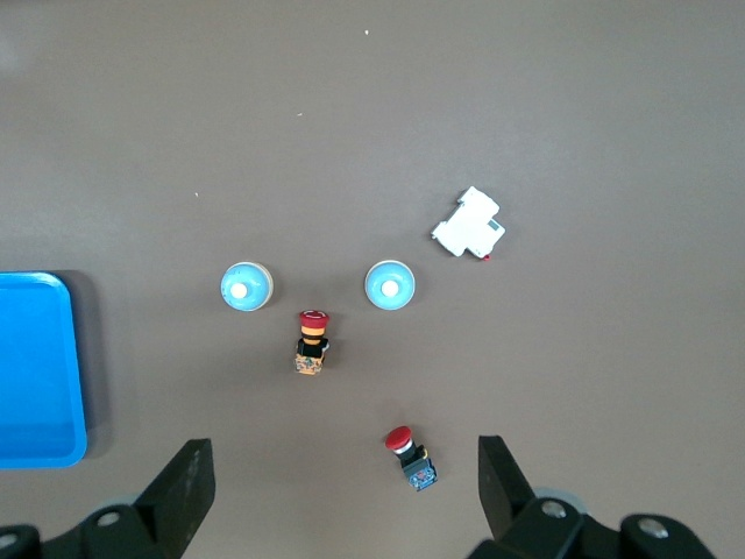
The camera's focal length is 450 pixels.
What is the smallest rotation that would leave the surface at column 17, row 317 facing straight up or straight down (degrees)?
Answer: ~1 deg
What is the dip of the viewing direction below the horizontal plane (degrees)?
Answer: ~83 deg
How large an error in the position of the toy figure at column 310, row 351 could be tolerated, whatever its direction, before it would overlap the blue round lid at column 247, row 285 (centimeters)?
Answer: ~4.3 cm
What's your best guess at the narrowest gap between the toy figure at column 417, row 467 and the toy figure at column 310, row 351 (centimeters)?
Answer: ~12.5 cm
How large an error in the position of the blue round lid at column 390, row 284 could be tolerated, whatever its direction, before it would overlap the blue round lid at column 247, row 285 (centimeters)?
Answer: ~12.0 cm
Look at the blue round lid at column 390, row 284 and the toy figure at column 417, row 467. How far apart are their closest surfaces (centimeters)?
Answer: ~16.3 cm
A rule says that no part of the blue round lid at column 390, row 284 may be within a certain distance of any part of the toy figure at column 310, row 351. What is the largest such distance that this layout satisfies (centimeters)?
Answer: ~5.6 cm
